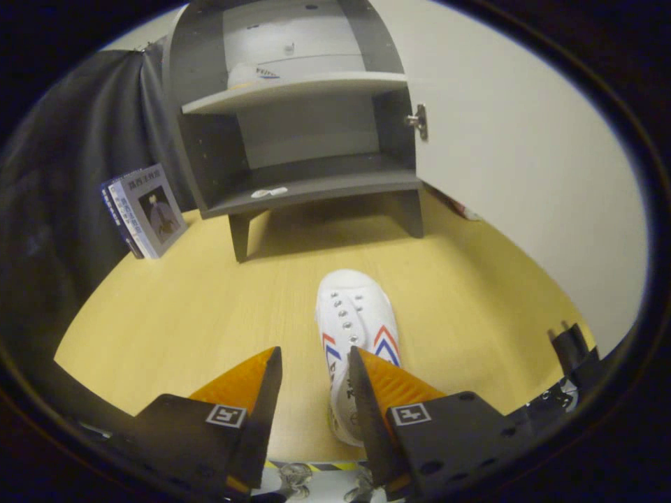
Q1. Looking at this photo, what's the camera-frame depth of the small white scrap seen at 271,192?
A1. 331 millimeters.

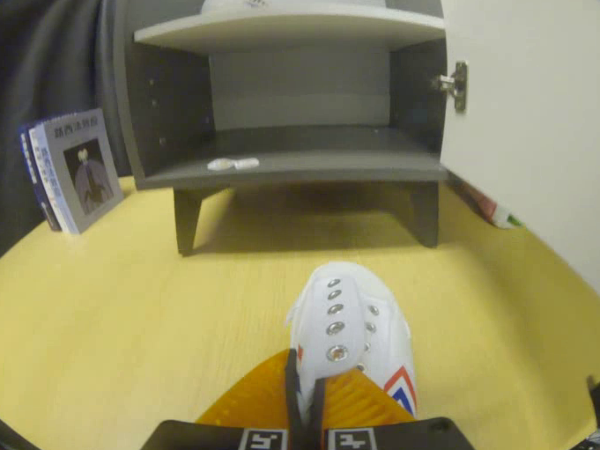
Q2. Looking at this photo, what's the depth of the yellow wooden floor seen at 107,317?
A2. 261 millimeters.

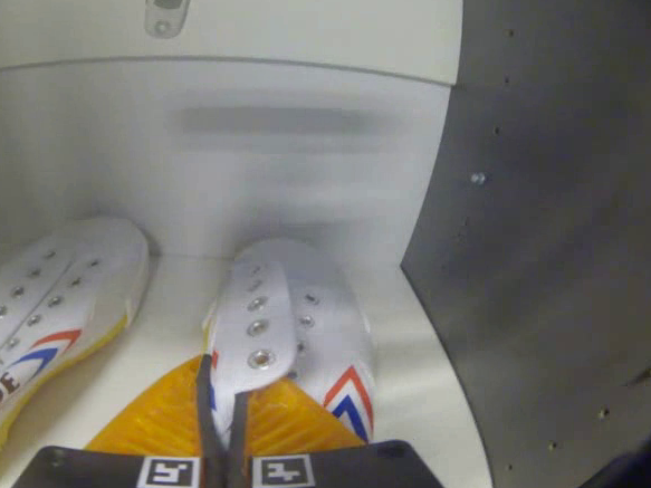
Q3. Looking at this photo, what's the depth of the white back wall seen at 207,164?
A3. 217 millimeters.

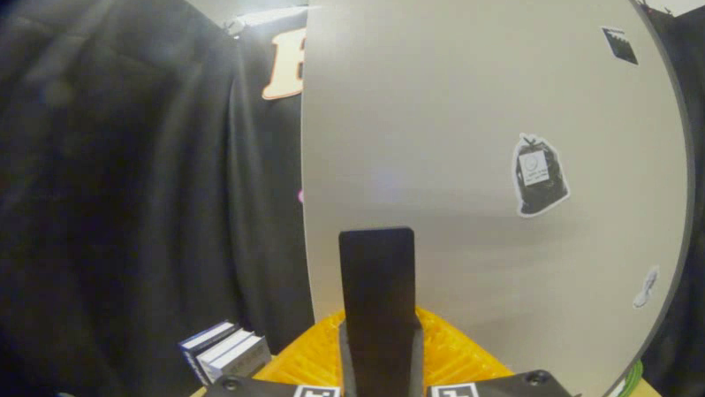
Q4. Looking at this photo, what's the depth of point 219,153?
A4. 832 millimeters.

